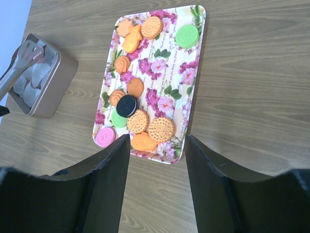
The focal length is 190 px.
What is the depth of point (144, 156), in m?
0.352
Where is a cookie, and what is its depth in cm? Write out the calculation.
Pixel: (138, 121)
Opposite edges: (130, 130), (148, 114)
Apparent span = √((148 − 130)² + (130 − 114)²) = 24 px
Actual span ≈ 4.9 cm
Distance = focal length × actual span / apparent span = 190 × 4.9 / 24 = 38.8 cm
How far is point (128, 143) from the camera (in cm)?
13.4
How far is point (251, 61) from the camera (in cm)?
30.4
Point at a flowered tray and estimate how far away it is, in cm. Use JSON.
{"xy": [194, 73], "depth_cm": 34.1}
